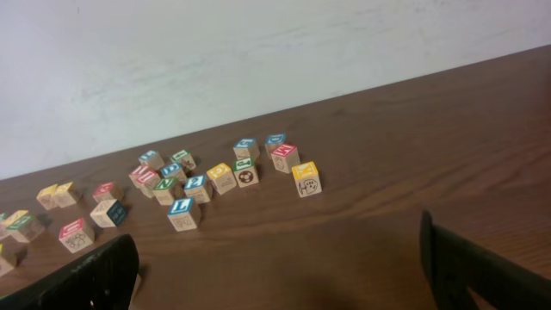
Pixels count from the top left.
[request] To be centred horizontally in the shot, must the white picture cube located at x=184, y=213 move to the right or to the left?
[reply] right
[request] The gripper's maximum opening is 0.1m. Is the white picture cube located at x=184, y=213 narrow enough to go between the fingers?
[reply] yes
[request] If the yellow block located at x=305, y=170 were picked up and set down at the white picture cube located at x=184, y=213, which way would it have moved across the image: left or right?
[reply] left
